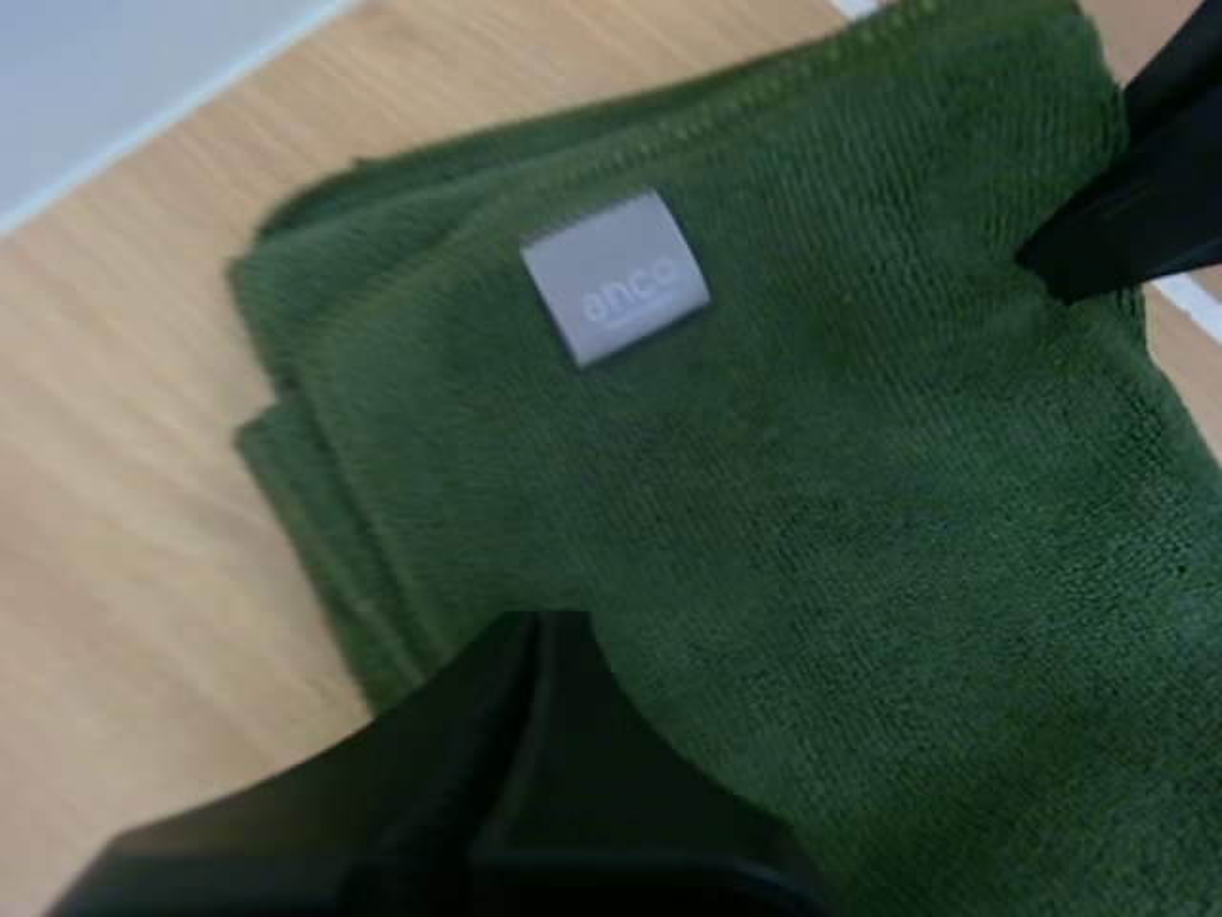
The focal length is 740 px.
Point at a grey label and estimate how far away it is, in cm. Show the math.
Position in the image: (617, 276)
Opposite edges: (550, 308), (685, 241)
Apparent span = sqrt((685 - 550)^2 + (308 - 241)^2) = 151 px
True span: about 3.2 cm
Depth = focal length * true span / apparent span = 740 * 3.2 / 151 = 15.7 cm
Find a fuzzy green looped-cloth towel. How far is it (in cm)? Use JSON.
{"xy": [881, 520], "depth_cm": 15.8}
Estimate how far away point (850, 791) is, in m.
0.143
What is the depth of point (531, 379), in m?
0.155
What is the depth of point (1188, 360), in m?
0.201
